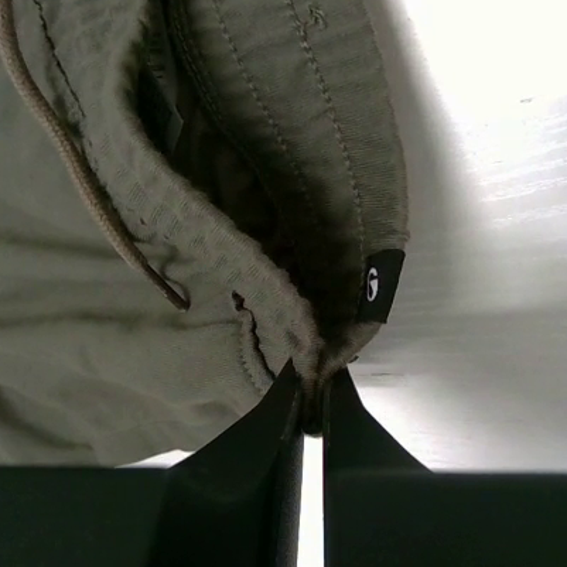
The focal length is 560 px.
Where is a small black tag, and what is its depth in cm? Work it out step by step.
Position in the image: (381, 284)
Opposite edges: (373, 321), (387, 251)
Span in pixels = √((387 − 373)² + (321 − 251)²) = 71 px
Physical span ≈ 2.0 cm
Distance = focal length × physical span ÷ span in pixels = 560 × 2.0 ÷ 71 = 15.8 cm
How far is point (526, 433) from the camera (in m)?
0.168
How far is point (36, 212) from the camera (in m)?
0.223
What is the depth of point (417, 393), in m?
0.181
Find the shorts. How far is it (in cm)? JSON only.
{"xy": [75, 284], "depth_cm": 23.0}
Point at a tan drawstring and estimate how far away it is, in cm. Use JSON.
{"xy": [60, 129], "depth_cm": 17.8}
